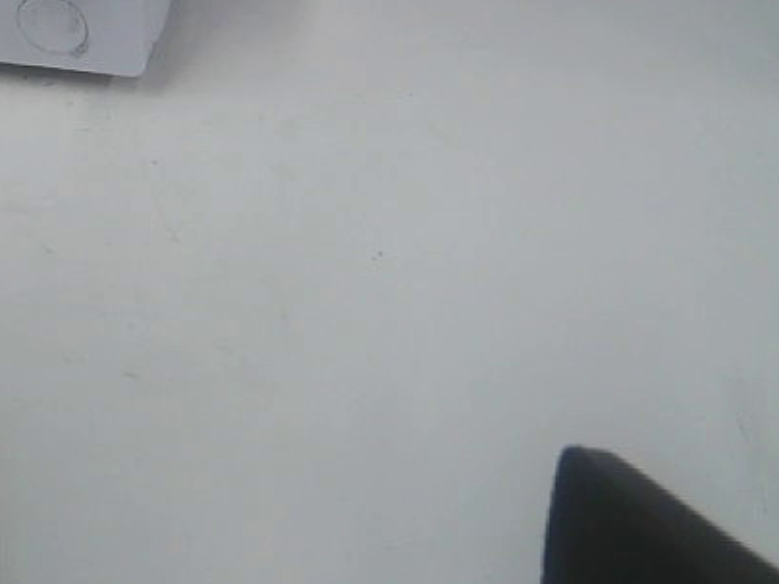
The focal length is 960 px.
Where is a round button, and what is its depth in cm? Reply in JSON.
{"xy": [53, 26], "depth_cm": 49.6}
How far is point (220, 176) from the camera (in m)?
0.495
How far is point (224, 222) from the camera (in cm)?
47.5
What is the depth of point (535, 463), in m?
0.399
